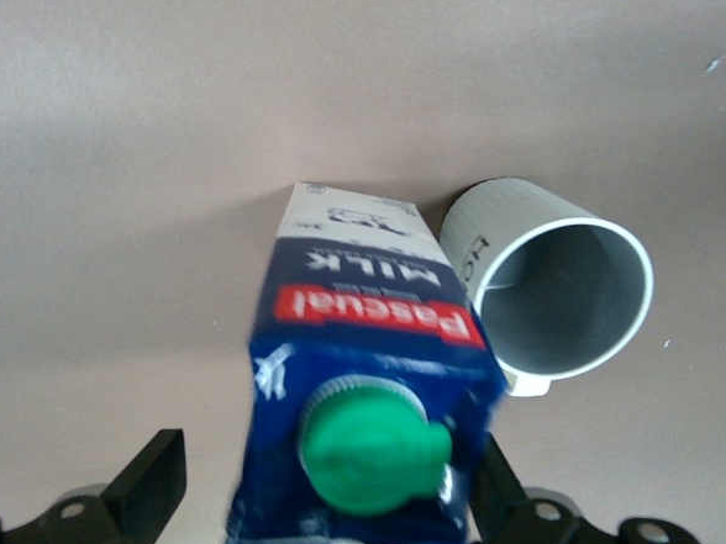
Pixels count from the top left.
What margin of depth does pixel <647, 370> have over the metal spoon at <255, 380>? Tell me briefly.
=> This image doesn't seem to have a metal spoon in it.
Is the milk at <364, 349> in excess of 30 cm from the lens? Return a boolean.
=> False
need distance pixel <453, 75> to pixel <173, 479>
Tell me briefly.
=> The distance of pixel <453, 75> from pixel <173, 479> is about 24.0 cm.
